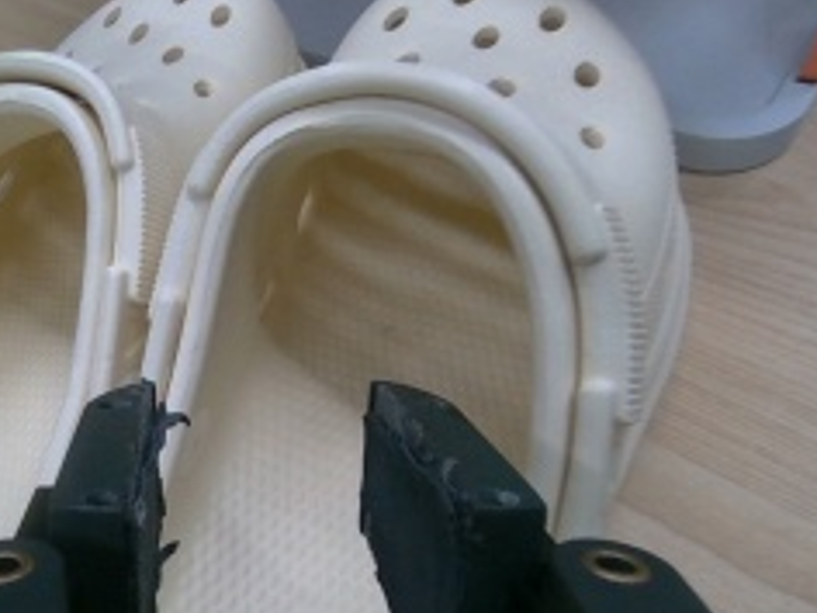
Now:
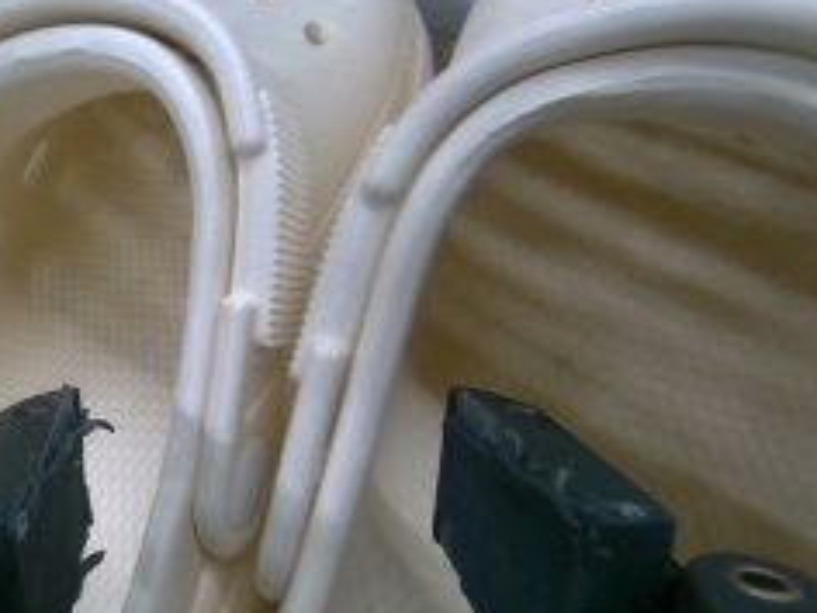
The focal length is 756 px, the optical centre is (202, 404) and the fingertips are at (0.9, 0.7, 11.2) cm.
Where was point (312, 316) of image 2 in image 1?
[160, 276]
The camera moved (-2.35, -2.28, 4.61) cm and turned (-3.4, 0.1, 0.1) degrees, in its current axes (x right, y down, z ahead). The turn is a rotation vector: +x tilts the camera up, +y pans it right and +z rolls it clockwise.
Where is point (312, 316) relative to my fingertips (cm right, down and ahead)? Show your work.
Same point in image 1: (160, 276)
Lens distortion: small
Corrected for the turn = (160, 276) rotated by (3.4, -0.1, -0.1) degrees = (158, 229)
Disparity in x = 158 − 312 = -154 px
Pixels from centre = 158 − 202 = -44 px
Depth = (focal length × move right − pixels from centre × move ahead) ÷ disparity = (756 × (-2.35) − (-44) × 4.61) ÷ (-154) = (-1776.6 − (-202.84)) ÷ (-154) = -1573.76 ÷ (-154) = 10.2 cm
Right of the camera = (x − centre x) × depth ÷ focal length = (312 − 202) × 10.2 ÷ 756 = 1.5 cm
Down from the camera = (y − centre y) × depth ÷ focal length = (316 − 404) × 10.2 ÷ 756 = -1.2 cm
Offset = (right, down, depth) − fingertips = (1.5, -1.2, 10.2) − (0.9, 0.7, 11.2) = (0.6, -1.9, -1.0) cm
Between the fingers? no
